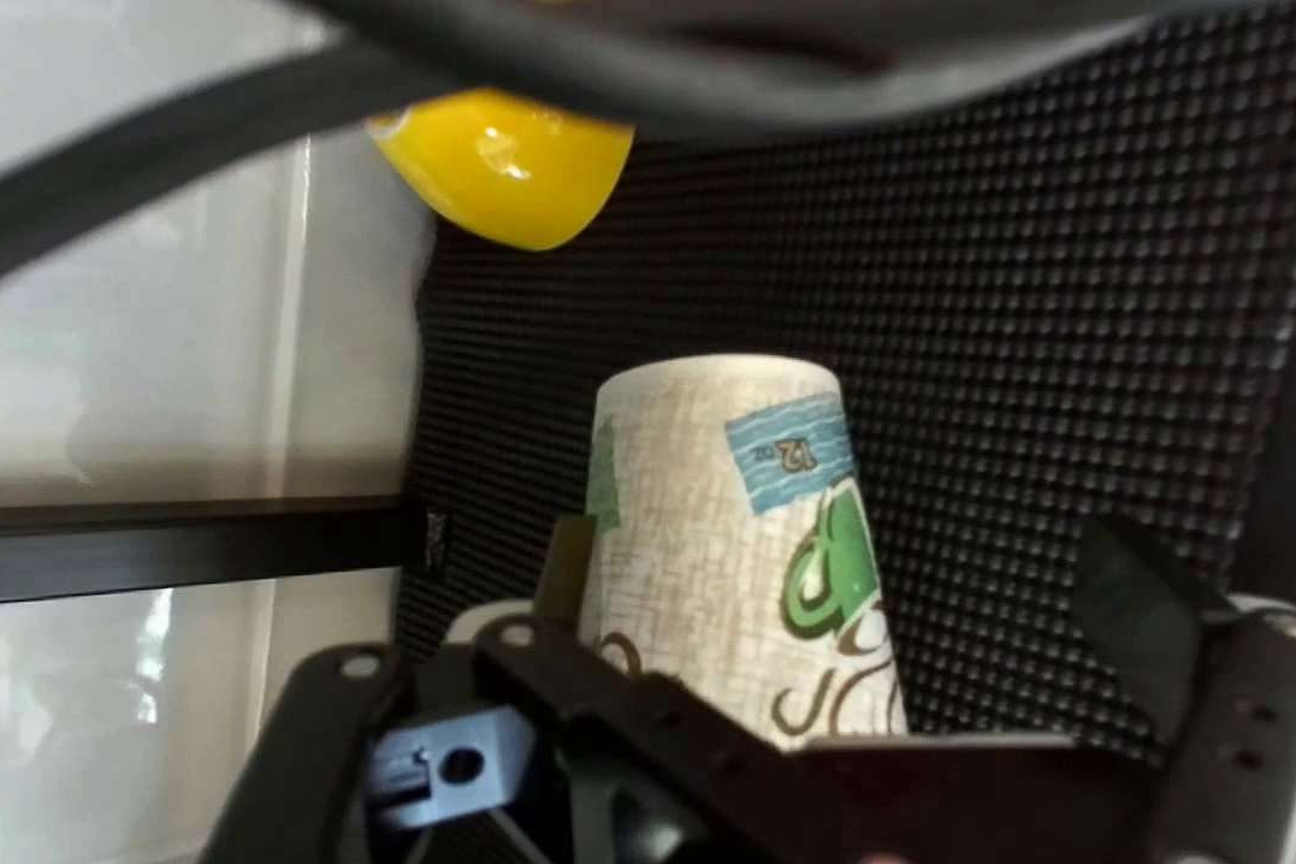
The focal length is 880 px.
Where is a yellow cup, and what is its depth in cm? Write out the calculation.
Pixel: (510, 164)
Edges: (370, 131), (607, 197)
Size in the image = sqrt((607 - 370)**2 + (197 - 131)**2) = 246 px
Real size ~ 7.6 cm
Distance = focal length * real size / size in the image = 880 * 7.6 / 246 = 27.2 cm
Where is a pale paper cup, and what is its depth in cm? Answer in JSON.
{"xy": [731, 599], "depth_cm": 17.5}
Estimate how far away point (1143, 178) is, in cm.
17.5
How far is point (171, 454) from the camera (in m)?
0.319
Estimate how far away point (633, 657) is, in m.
0.178
